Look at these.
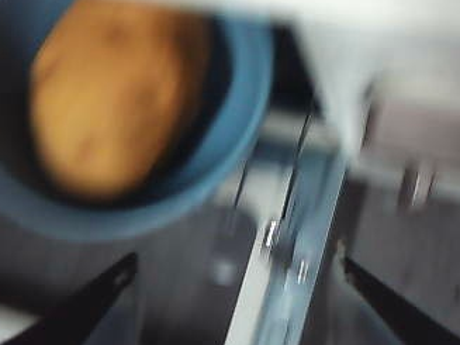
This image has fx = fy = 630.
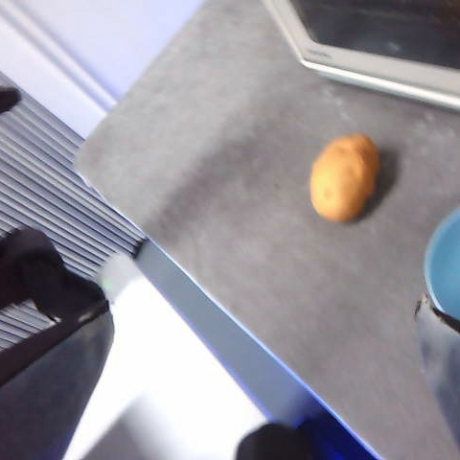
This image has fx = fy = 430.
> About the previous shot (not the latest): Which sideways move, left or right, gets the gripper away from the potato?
right
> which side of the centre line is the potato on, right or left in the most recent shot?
right
